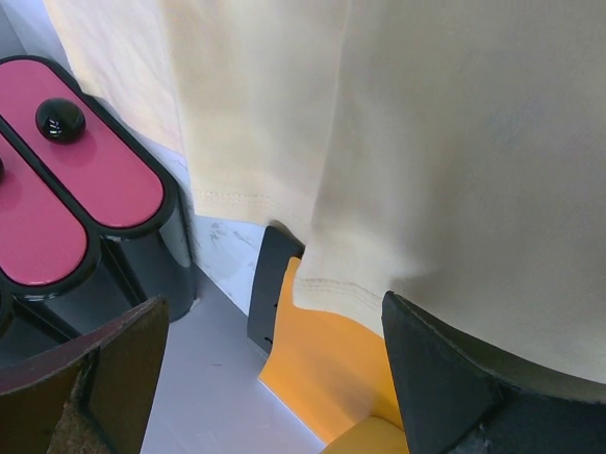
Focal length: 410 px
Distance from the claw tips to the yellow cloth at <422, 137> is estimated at 76 mm.
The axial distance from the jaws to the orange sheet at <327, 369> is 29 mm.
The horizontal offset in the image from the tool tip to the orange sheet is 34 mm right.
